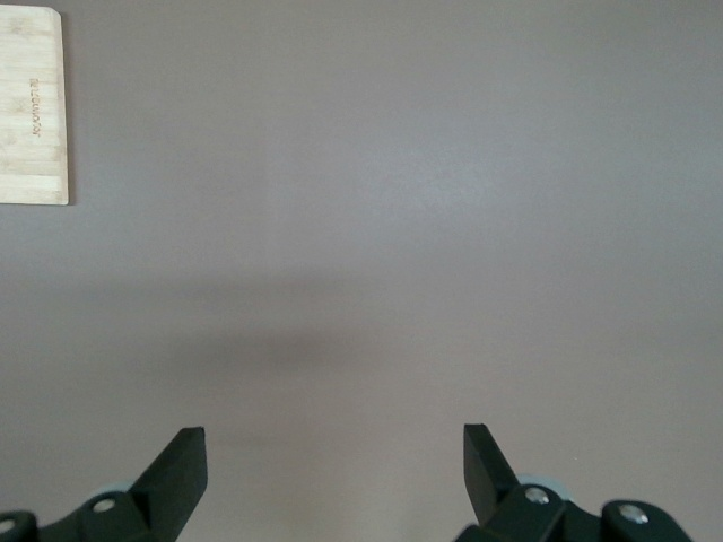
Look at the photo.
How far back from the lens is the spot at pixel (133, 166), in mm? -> Roughly 568 mm from the viewpoint.
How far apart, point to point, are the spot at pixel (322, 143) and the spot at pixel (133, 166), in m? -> Roughly 0.249 m.
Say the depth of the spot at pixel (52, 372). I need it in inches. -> About 23.3 in.
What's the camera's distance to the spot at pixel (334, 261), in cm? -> Maybe 58.2 cm.
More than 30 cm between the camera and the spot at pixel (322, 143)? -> yes
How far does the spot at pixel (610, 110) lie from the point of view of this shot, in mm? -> Close to 567 mm.
